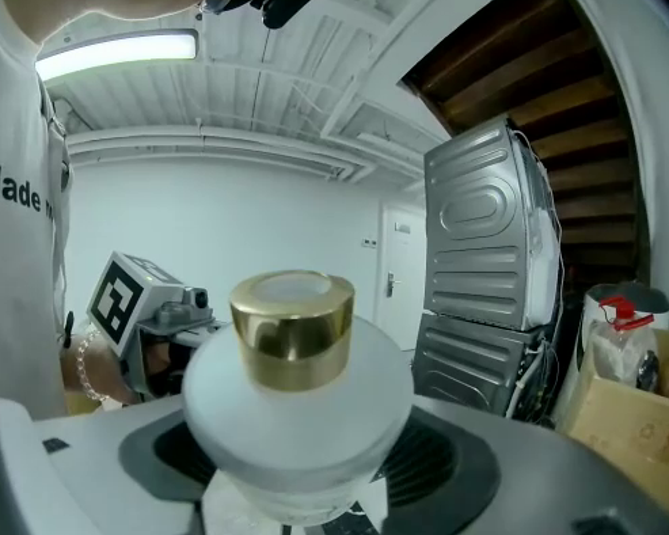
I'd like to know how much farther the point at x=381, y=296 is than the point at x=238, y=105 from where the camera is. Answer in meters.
1.14 meters
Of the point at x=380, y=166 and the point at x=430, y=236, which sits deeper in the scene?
the point at x=380, y=166
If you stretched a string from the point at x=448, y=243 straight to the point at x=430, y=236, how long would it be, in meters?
0.11 meters
